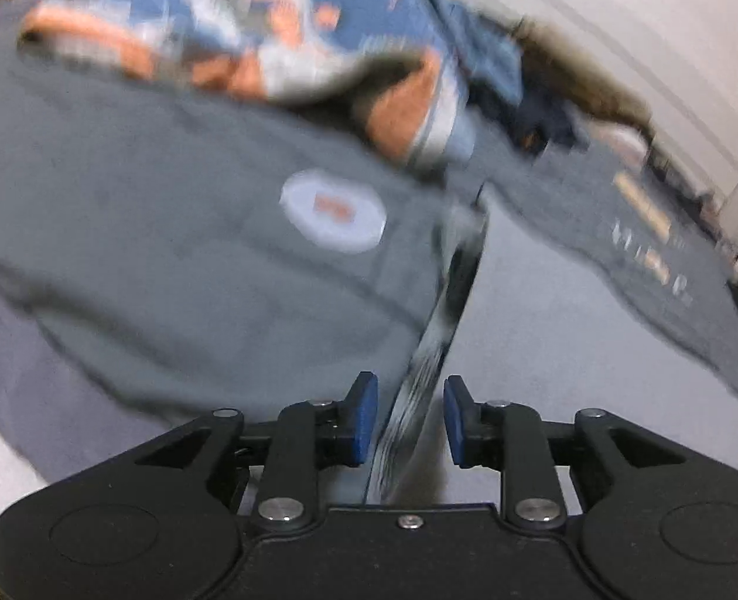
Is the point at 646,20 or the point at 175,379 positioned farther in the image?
the point at 646,20

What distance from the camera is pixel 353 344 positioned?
217 mm

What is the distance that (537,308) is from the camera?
0.26 m

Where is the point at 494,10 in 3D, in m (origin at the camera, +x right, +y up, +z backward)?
(0.484, 1.174, -1.446)

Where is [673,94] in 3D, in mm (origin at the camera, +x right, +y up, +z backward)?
(1282, 872, -1387)

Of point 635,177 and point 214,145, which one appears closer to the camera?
point 214,145

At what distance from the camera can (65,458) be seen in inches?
5.51

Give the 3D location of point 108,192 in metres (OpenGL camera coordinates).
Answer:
(-0.139, 0.054, -0.197)

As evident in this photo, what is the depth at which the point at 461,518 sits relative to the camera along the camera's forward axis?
0.06 metres

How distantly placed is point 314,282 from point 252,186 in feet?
0.25

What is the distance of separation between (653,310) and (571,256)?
0.703 ft

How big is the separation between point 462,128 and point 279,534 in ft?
1.10

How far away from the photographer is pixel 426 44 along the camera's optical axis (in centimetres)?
49.9

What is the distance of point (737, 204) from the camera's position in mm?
1542

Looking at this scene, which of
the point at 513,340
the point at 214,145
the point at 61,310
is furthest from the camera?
the point at 214,145

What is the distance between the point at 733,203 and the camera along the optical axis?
1.55m

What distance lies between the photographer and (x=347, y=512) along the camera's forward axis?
0.07 metres

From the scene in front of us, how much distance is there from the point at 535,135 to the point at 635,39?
1.42 meters

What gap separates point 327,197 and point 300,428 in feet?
0.68

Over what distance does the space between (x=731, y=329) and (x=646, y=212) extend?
1.094 ft

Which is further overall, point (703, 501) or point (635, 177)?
point (635, 177)

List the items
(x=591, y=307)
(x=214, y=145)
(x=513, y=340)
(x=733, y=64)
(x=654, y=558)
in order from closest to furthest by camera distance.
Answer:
1. (x=654, y=558)
2. (x=513, y=340)
3. (x=214, y=145)
4. (x=591, y=307)
5. (x=733, y=64)

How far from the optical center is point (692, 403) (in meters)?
0.31
